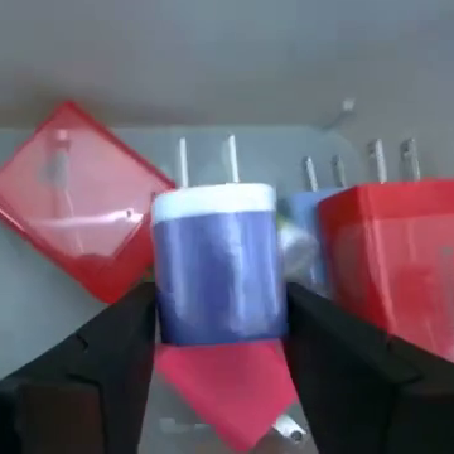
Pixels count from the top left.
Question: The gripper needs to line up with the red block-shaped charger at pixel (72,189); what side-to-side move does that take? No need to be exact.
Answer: 5 cm left.

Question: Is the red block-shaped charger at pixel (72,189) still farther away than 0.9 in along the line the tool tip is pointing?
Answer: Yes.

